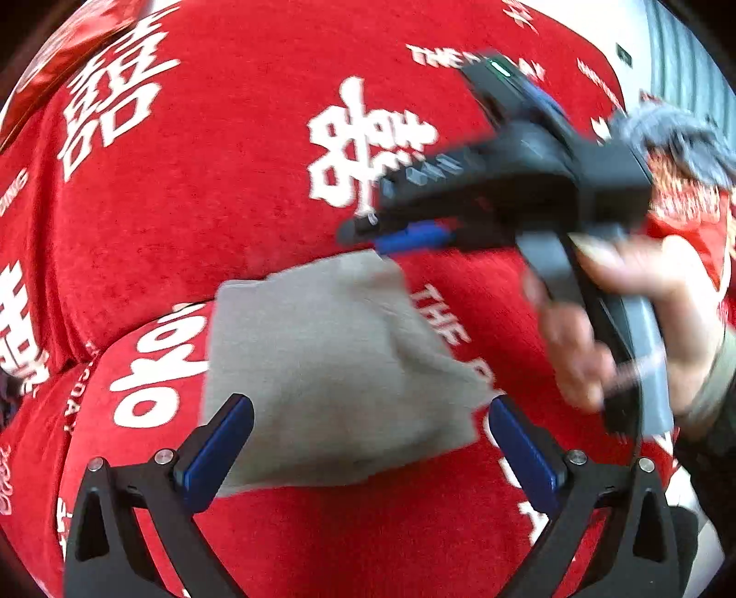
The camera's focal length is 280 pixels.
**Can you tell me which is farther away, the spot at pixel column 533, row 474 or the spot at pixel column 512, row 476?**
The spot at pixel column 512, row 476.

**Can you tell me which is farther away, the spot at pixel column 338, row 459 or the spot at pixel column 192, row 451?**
The spot at pixel column 338, row 459.

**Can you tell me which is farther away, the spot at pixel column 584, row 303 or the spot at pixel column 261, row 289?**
The spot at pixel column 261, row 289.

